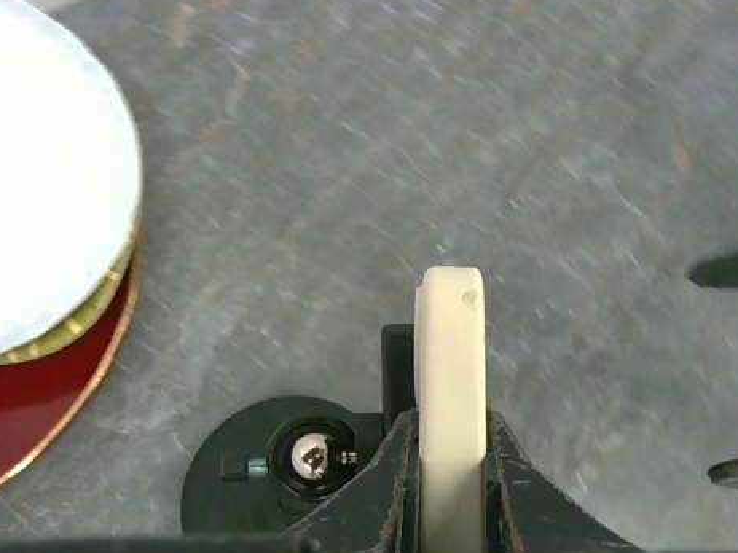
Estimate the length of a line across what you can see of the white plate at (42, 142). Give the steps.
Real span ≈ 16.8 cm
Edges: (43, 13), (43, 332)
Apparent span = 332 - 13 = 319 px
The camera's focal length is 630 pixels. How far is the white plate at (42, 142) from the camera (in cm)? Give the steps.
Distance = focal length × real span / apparent span = 630 × 16.8 / 319 = 33.2 cm
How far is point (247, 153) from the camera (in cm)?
40.1
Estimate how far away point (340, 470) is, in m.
0.337
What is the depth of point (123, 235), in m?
0.321
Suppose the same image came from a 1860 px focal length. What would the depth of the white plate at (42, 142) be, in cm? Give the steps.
Distance = focal length × real span / apparent span = 1860 × 16.8 / 319 = 98.0 cm
